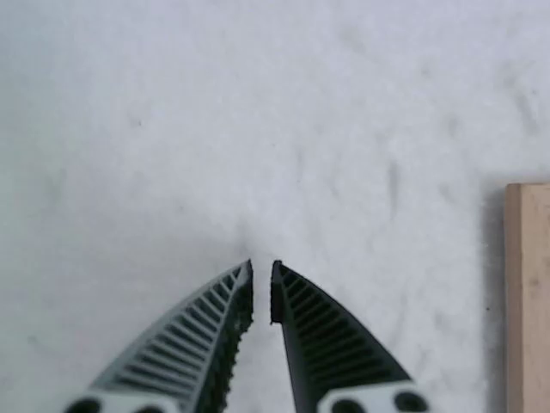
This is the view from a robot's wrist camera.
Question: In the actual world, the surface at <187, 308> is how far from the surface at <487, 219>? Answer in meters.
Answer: 0.100 meters

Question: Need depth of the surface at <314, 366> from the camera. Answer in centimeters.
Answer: 8.6 centimeters

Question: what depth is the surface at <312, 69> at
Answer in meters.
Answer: 0.128 meters

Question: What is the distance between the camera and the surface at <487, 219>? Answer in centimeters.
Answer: 13.0 centimeters

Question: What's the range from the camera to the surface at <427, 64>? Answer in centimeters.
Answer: 12.8 centimeters

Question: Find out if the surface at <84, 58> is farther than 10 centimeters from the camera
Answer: yes

